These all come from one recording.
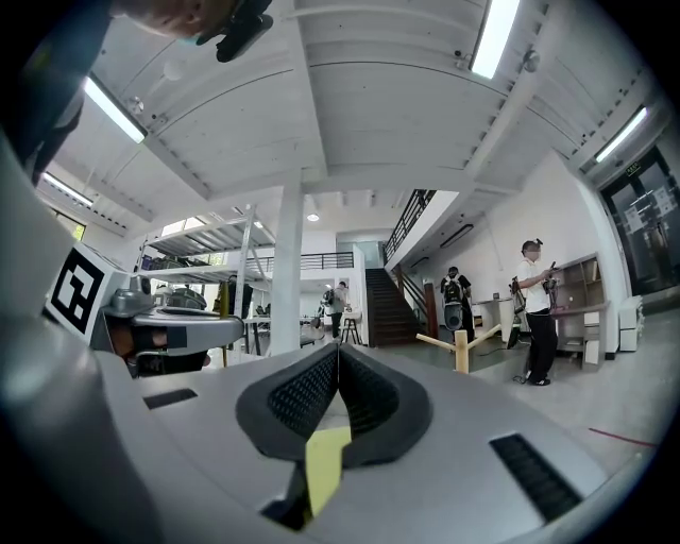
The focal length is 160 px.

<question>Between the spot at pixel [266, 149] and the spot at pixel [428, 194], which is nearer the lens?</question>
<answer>the spot at pixel [266, 149]</answer>
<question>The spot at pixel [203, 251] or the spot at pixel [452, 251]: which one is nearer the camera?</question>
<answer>the spot at pixel [203, 251]</answer>
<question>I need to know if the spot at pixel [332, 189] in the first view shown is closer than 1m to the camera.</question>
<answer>no</answer>
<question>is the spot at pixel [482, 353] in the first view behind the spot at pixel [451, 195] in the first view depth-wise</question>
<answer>no</answer>
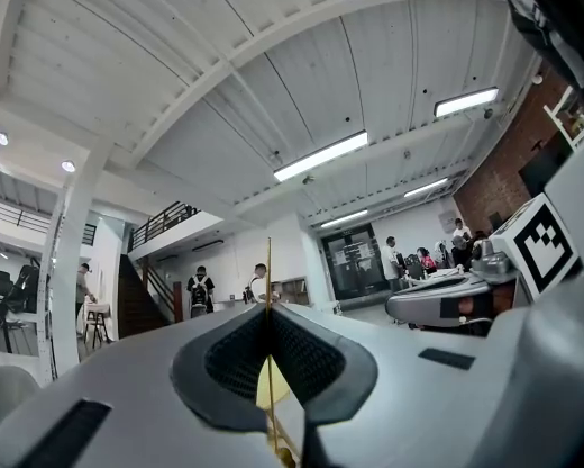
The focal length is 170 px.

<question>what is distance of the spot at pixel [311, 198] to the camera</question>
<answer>3.81m</answer>
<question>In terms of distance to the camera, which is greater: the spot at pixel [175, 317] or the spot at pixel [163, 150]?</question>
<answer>the spot at pixel [175, 317]</answer>
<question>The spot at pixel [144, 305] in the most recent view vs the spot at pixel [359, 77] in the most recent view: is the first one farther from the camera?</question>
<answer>yes</answer>
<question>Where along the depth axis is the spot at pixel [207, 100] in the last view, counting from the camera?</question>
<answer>1.24m</answer>
